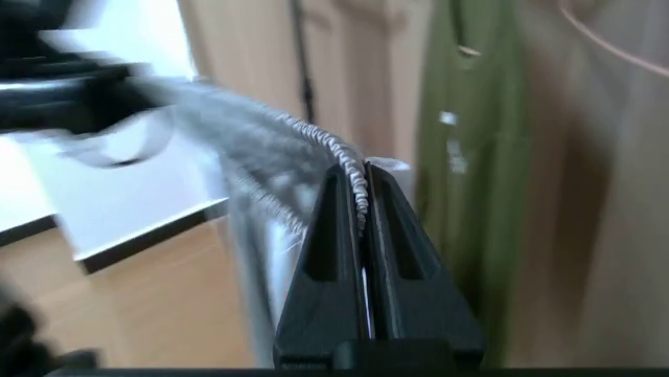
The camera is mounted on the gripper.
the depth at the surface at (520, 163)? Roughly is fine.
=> The estimated depth of the surface at (520, 163) from the camera is 12 inches.
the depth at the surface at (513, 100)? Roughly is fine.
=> The estimated depth of the surface at (513, 100) from the camera is 11 inches.
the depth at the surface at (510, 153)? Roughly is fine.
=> The estimated depth of the surface at (510, 153) from the camera is 12 inches.
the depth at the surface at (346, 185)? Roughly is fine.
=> The estimated depth of the surface at (346, 185) from the camera is 4 inches.
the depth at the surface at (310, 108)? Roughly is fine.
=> The estimated depth of the surface at (310, 108) from the camera is 35 inches.
